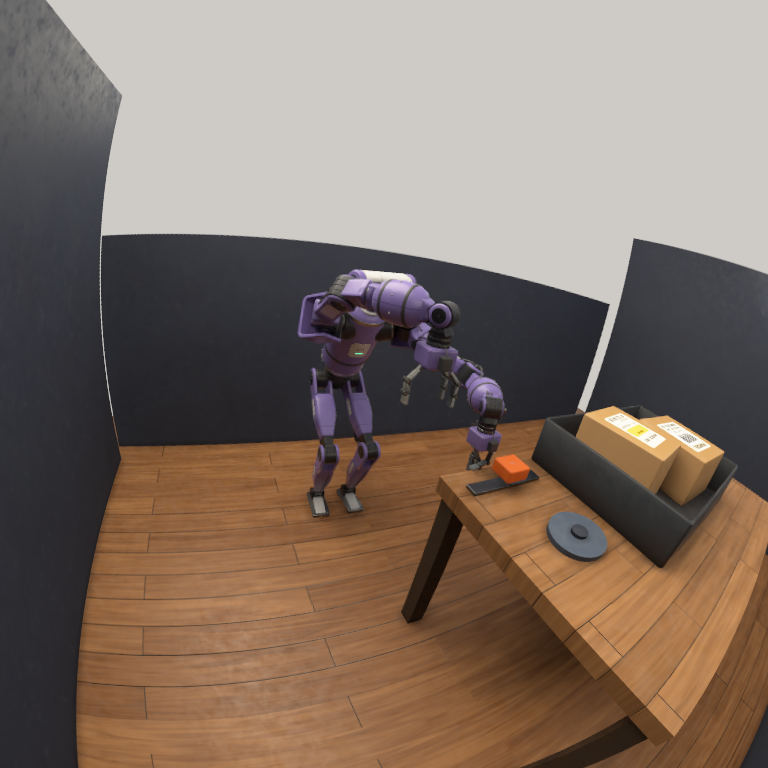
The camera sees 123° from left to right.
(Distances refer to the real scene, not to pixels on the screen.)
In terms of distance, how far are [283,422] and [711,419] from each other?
374.0 centimetres

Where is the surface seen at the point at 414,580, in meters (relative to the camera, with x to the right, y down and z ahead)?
(0.121, 0.778, 1.269)

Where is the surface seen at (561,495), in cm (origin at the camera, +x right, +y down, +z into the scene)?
(60.1, 37.7, 107.0)

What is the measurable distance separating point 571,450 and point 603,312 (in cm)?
312.1

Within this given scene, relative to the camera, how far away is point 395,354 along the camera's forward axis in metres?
2.587

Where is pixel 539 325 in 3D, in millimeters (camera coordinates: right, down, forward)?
(1438, -541, 3070)

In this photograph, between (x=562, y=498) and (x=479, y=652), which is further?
(x=479, y=652)

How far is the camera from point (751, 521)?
3.010 ft

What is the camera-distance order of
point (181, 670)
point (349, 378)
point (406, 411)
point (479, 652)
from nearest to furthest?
point (181, 670) → point (479, 652) → point (349, 378) → point (406, 411)

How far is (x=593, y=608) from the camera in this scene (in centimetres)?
63.3

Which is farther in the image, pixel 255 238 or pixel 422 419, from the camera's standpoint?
pixel 422 419

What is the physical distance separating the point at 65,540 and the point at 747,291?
4.823 meters

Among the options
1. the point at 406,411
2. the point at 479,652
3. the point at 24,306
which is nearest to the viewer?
the point at 24,306

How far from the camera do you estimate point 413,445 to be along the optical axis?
9.096 ft

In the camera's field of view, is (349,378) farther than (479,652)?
Yes

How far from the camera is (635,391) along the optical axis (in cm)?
312.8

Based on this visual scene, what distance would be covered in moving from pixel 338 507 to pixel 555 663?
1436 mm

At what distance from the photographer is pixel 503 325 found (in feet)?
9.483

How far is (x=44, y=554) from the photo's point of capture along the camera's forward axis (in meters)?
0.752

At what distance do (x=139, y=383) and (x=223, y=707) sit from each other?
1.877 meters

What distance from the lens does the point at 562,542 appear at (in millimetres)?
831

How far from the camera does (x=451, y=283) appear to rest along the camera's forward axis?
2529 mm

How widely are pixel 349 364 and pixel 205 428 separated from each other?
126.1 centimetres
